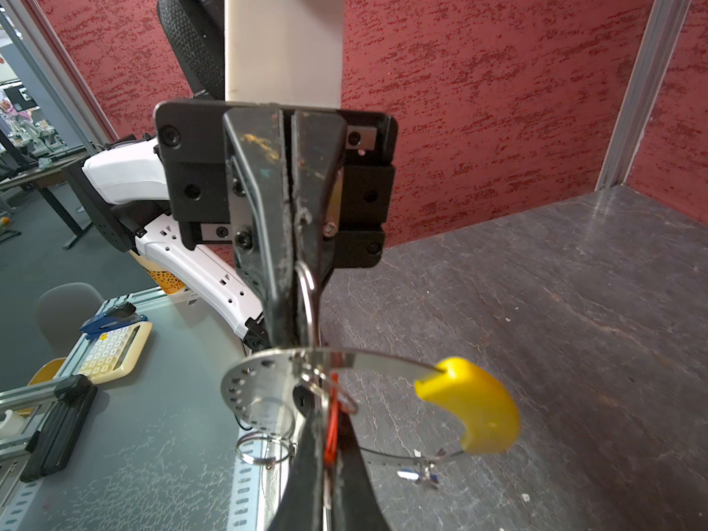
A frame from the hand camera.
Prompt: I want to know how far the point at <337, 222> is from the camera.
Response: Roughly 13.1 cm.

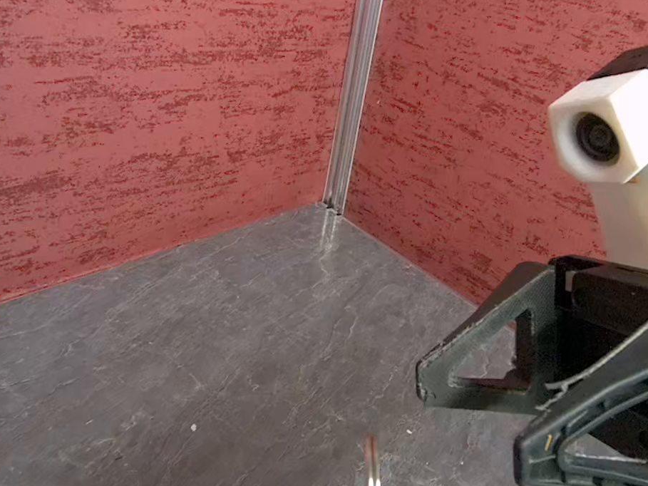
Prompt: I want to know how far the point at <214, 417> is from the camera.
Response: Roughly 52.1 cm.

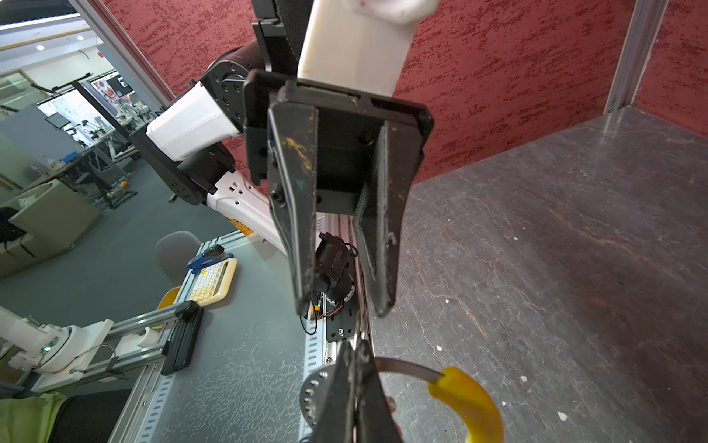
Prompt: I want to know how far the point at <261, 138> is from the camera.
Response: Roughly 14.4 cm.

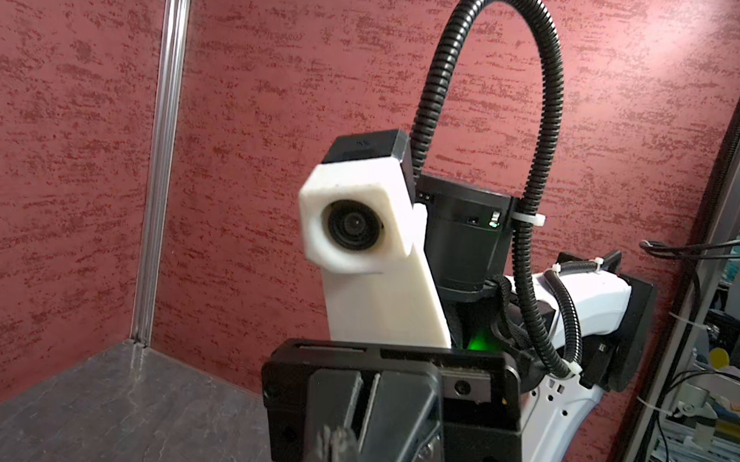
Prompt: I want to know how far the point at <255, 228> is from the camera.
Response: Roughly 83.3 cm.

